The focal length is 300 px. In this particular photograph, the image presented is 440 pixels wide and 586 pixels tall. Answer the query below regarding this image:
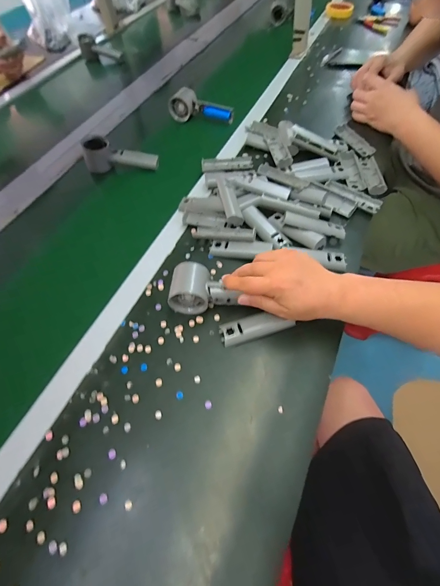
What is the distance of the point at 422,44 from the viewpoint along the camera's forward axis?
2.648ft

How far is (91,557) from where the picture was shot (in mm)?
306

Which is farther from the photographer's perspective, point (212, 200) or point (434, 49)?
point (434, 49)

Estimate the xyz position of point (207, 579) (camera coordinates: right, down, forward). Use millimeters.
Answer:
(-12, 282, 297)

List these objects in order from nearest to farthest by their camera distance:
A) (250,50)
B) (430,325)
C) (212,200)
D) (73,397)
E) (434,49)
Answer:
(430,325) < (73,397) < (212,200) < (434,49) < (250,50)

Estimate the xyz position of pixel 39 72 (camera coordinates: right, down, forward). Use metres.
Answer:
(-0.650, -0.793, 1.087)

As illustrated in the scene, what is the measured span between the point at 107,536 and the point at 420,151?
32.32 inches

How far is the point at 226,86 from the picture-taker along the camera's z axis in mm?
1344

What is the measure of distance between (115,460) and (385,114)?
2.677ft

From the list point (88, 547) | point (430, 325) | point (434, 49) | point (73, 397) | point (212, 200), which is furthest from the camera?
point (434, 49)

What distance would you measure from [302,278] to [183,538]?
31.1 cm

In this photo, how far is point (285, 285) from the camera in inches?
14.20

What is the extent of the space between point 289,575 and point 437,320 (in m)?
0.492

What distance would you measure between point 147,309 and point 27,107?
107.2 cm

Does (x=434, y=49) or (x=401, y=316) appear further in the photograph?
(x=434, y=49)

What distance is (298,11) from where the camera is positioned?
2.975ft

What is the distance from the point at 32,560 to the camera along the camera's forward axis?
0.306 metres

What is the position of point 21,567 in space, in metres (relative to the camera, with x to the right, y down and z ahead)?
(-0.201, 0.277, 0.305)

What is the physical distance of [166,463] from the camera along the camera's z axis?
0.354 m

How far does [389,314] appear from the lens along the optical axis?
37.1cm

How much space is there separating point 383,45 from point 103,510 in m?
1.482

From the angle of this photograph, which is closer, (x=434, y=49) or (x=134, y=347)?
(x=134, y=347)

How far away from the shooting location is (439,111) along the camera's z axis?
2.595 ft
